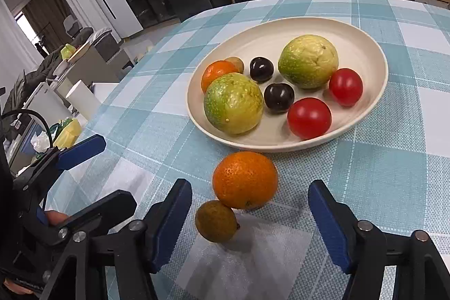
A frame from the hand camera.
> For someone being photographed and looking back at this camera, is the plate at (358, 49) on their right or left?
Left.
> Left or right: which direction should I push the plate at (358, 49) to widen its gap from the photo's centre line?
Right.
